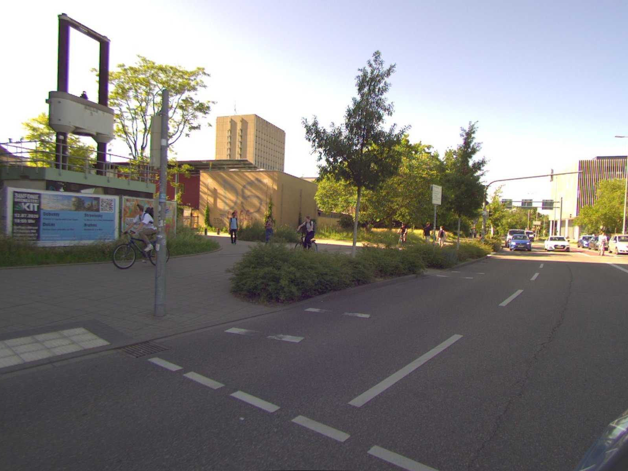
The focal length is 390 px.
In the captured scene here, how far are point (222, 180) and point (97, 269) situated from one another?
28157 millimetres

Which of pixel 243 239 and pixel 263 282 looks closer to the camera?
pixel 263 282

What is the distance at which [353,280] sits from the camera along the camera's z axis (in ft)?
32.0

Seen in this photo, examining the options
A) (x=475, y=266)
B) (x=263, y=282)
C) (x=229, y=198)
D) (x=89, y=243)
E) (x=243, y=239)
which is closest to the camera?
(x=263, y=282)

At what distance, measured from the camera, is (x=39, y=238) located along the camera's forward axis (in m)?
12.2

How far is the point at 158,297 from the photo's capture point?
7339 millimetres

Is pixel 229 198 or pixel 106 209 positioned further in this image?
pixel 229 198

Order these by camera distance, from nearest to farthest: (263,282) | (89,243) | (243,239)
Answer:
(263,282)
(89,243)
(243,239)

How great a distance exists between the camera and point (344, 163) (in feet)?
33.2

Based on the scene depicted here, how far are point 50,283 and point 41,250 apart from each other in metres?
3.51

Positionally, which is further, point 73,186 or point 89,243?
point 73,186

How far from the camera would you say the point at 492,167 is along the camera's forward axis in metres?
20.9

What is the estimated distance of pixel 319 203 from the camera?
3089 centimetres

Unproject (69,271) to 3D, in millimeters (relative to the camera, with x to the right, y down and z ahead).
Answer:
(-5850, 821, 9272)

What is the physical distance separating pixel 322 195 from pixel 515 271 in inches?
705

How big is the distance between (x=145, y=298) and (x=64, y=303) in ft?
4.17

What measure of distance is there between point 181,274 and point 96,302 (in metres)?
3.20

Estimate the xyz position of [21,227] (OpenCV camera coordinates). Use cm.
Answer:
(-898, -25, 1185)

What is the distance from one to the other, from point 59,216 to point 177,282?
21.7 feet

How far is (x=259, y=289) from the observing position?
7.85 metres

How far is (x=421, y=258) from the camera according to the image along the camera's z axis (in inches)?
524

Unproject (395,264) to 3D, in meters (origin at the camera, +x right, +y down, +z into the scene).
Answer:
(2.47, 0.85, 11.78)

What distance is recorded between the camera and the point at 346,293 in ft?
29.3
